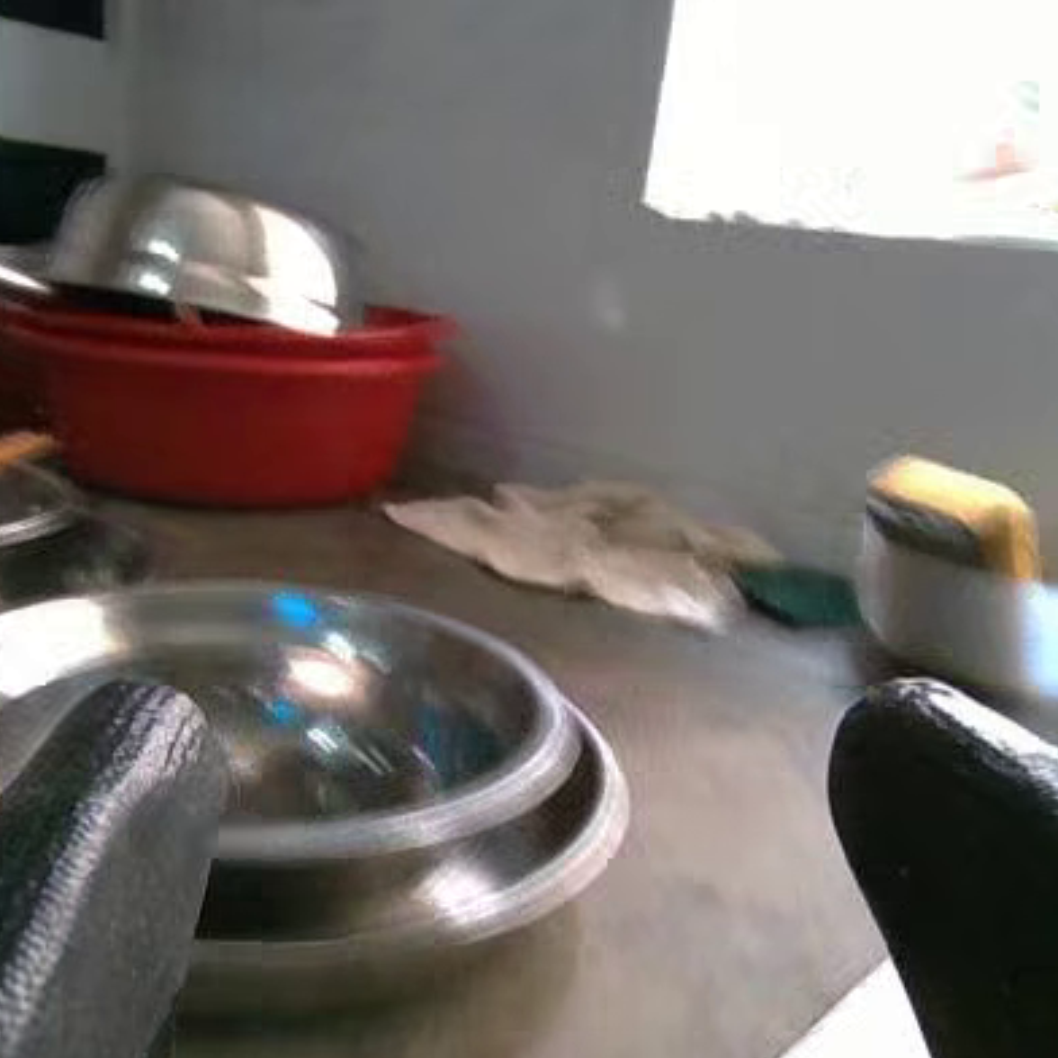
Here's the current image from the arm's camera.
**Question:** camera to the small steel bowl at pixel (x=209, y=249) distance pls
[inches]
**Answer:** 25.3

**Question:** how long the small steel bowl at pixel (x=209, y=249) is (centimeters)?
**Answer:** 18.0

